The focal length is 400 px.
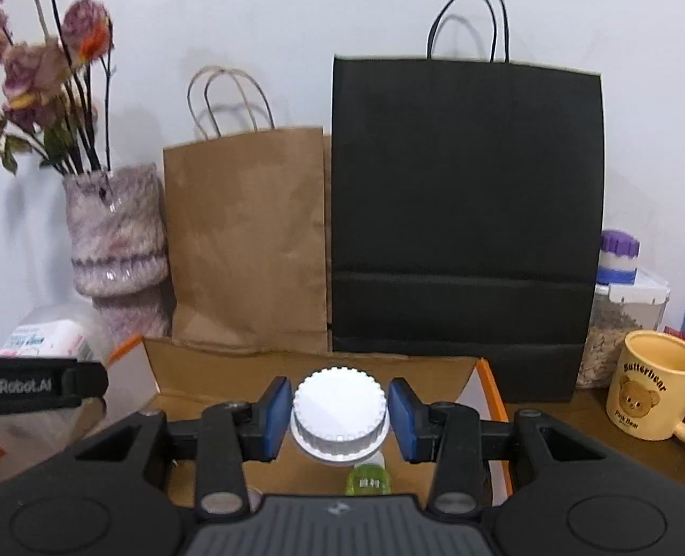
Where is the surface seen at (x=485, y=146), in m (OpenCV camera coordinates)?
(0.123, -0.114, 0.313)

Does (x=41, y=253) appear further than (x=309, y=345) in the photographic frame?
Yes

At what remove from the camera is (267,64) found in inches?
16.64

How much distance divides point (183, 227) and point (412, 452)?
16.50 inches

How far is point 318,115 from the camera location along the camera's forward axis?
0.433 metres

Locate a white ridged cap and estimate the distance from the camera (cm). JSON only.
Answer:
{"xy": [339, 410], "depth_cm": 13.3}

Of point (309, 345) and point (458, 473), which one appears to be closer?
point (458, 473)

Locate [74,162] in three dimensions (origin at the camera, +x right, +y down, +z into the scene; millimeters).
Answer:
(-316, -140, 378)

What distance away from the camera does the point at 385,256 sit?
0.353 metres

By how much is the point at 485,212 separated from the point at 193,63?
0.400 meters

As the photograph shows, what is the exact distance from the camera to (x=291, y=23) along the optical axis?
0.402 meters

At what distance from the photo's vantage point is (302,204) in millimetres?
405

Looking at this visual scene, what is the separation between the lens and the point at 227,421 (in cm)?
8.6

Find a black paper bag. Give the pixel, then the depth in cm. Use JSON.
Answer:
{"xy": [464, 227], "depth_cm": 33.4}

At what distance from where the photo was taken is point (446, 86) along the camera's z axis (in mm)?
308

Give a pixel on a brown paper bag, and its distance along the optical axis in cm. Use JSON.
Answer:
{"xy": [246, 239], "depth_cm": 41.6}

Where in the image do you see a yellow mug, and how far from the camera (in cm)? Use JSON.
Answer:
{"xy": [660, 394], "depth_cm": 25.8}

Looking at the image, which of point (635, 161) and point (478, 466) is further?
point (635, 161)

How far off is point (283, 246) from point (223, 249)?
0.233 feet

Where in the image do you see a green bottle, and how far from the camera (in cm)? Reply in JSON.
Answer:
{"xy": [366, 482], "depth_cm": 23.5}

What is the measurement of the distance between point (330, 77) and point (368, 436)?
1.343ft

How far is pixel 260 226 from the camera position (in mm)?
411
